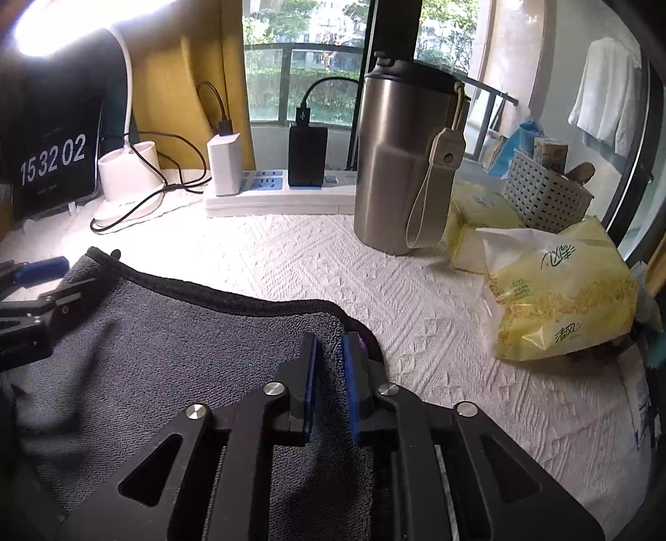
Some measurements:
Guess how far the point at (x=465, y=215) is from the lens.
Answer: 20.4 cm.
By how much does the camera's distance to the point at (x=349, y=187) exceed its distance to the point at (x=326, y=371)?
Answer: 15.0 cm.
What is the true 3D distance from the point at (x=465, y=215) to the point at (x=383, y=352)?
Answer: 14.3 cm.
How far into the scene is the point at (x=234, y=206), counting from the camera?
Answer: 24.7 cm.
Let me know the depth of the point at (x=383, y=352).
Answer: 15.6 cm.
